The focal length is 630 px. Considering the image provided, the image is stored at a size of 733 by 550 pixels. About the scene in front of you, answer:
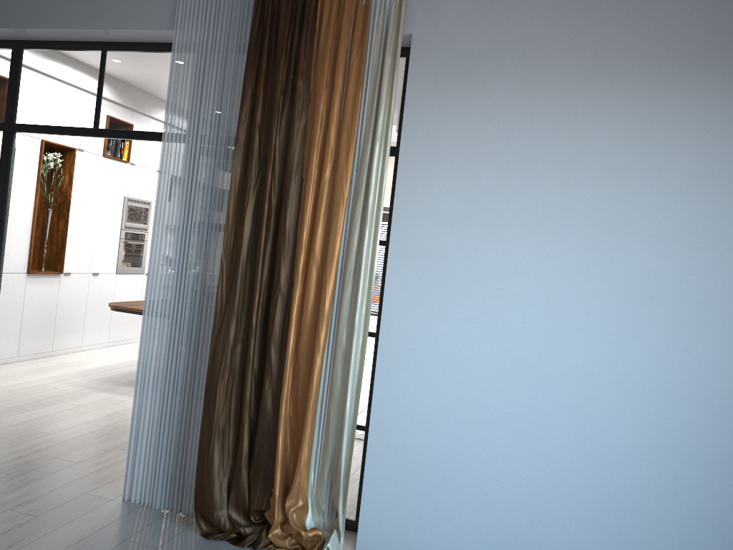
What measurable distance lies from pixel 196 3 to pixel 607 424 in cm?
311

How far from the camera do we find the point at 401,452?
10.7 ft

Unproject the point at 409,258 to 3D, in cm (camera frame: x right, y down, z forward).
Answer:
(22, 0, 326)

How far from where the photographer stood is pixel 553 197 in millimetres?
3082

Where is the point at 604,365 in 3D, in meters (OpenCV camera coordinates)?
(1.13, 0.51, 3.00)

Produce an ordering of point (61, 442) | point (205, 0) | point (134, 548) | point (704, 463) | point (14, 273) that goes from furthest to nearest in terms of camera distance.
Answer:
1. point (14, 273)
2. point (61, 442)
3. point (205, 0)
4. point (134, 548)
5. point (704, 463)

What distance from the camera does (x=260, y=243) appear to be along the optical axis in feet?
10.8

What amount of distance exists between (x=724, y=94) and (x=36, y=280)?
666 centimetres

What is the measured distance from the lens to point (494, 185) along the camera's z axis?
3.16 meters

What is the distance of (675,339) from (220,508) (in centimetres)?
238

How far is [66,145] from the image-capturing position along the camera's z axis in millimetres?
7128

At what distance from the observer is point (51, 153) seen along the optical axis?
6.93 m

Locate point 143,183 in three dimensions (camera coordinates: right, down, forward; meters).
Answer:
(-3.00, -1.00, 8.54)

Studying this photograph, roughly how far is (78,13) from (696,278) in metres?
3.73

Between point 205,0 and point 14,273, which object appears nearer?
point 205,0

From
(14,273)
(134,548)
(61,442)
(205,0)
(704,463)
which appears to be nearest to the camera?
(704,463)

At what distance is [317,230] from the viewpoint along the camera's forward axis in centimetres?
329

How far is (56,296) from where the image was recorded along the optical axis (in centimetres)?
721

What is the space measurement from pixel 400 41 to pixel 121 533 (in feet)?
9.44

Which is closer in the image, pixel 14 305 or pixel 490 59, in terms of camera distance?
pixel 490 59

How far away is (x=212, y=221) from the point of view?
3521 millimetres

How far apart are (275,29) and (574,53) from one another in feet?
5.07
